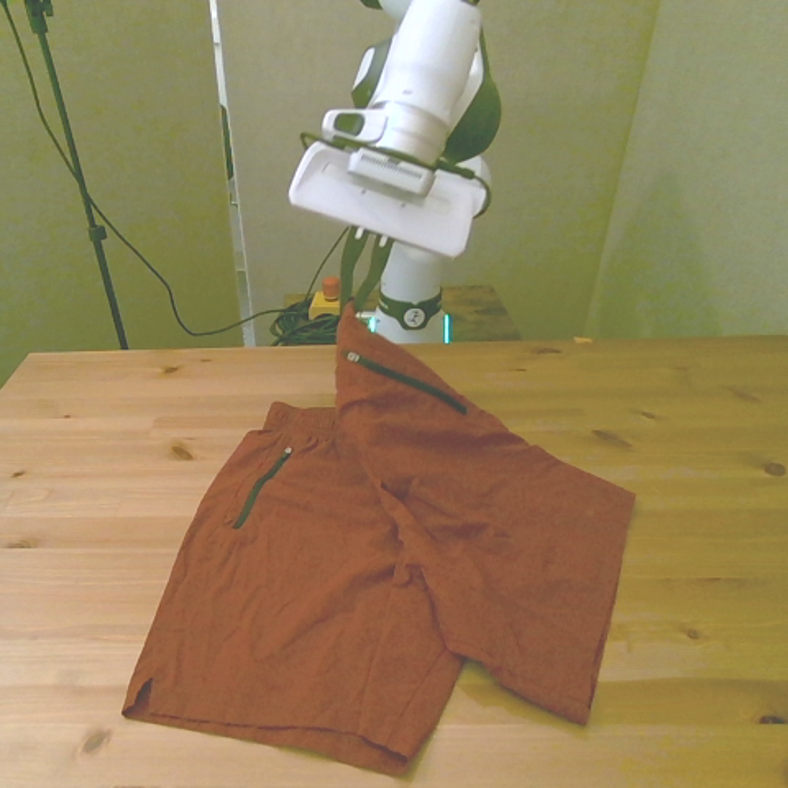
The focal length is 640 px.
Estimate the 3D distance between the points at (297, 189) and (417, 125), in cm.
14.0
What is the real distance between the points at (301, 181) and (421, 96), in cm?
14.9
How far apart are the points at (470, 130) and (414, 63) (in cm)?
13.4
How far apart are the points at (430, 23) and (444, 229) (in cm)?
20.0
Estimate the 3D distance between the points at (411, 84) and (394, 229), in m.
0.143
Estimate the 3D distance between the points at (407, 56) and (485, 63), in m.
0.204
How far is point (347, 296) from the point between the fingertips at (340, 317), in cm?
2.7
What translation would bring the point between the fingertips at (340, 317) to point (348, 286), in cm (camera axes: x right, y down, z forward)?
0.8, -3.3, -1.6
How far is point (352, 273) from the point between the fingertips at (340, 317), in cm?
5.1
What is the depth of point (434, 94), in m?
0.658
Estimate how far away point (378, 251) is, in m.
0.705
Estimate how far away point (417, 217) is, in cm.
69.0
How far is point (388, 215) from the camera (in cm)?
69.2
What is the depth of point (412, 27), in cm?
64.9
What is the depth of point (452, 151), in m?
0.772
